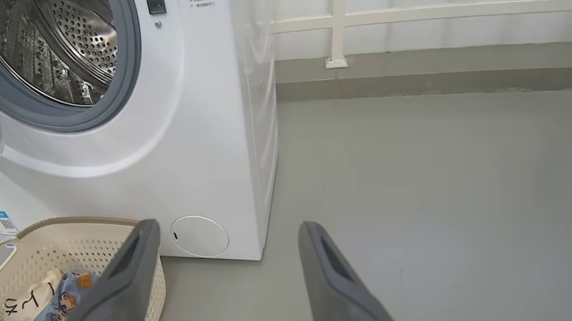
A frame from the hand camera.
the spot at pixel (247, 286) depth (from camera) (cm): 60.5
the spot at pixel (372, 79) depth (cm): 118.7
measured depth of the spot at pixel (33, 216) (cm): 60.4
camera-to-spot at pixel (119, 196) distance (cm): 56.0
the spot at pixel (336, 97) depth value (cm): 122.1
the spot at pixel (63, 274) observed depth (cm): 59.7
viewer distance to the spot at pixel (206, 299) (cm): 58.3
